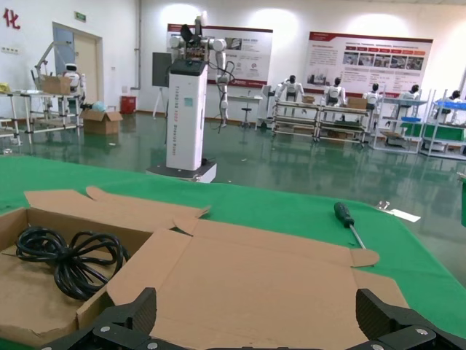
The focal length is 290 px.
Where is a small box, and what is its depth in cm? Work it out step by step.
Position in the image: (354, 102)
Opposite edges: (348, 102), (366, 104)
Span in the image = √((366 − 348)² + (104 − 102)²) = 18 px
Physical span ≈ 37.2 cm
Distance = focal length × physical span / span in the image = 290 × 37.2 / 18 = 599.3 cm
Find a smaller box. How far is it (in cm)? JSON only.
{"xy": [103, 123], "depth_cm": 508.9}
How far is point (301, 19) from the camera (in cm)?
608.7
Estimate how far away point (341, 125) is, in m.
5.977
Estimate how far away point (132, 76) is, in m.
7.034
